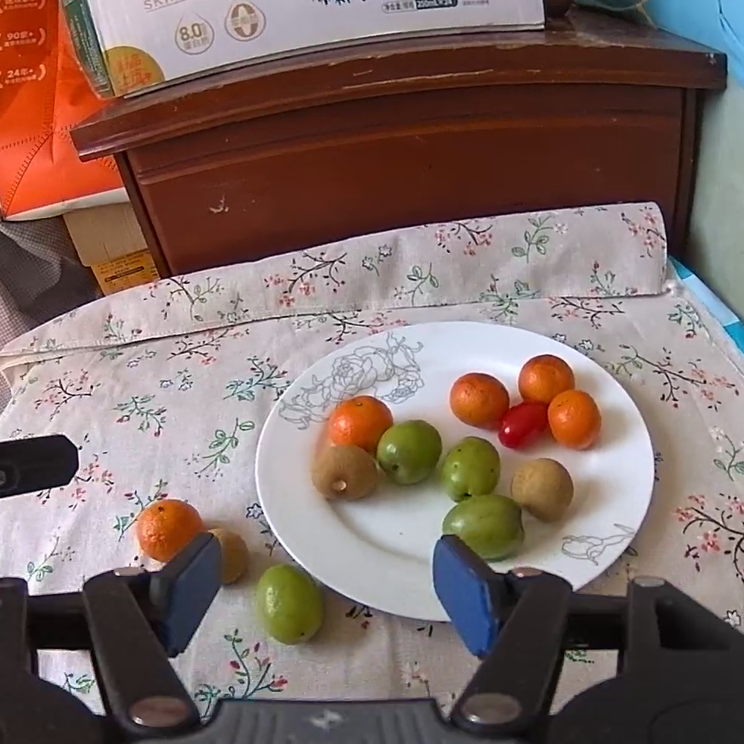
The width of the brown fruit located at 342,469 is 3 centimetres.
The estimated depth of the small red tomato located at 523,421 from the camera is 27 centimetres.
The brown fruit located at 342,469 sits 26 centimetres from the camera.
